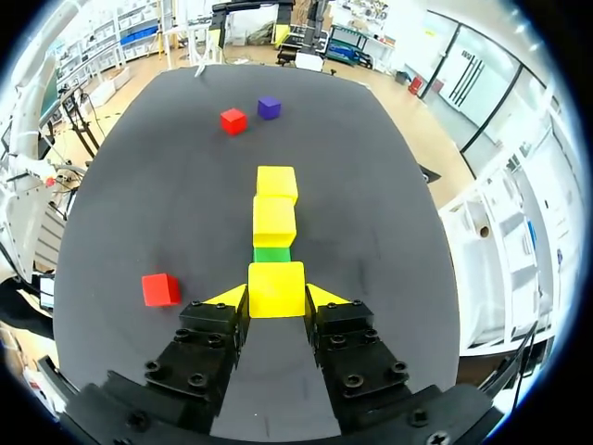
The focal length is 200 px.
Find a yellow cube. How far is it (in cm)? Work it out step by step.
Position in the image: (274, 283)
Endpoints: (248, 290), (304, 289)
Apparent span = sqrt((304 - 248)**2 + (290 - 289)**2) = 56 px
True span ~ 3.2 cm
Depth = focal length * true span / apparent span = 200 * 3.2 / 56 = 11.4 cm
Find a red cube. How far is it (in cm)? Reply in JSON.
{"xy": [161, 286], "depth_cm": 15.1}
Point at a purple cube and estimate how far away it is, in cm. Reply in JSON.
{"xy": [269, 106], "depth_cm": 30.2}
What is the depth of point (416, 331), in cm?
18.4
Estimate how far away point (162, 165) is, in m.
0.246
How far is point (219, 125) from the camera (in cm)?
29.7
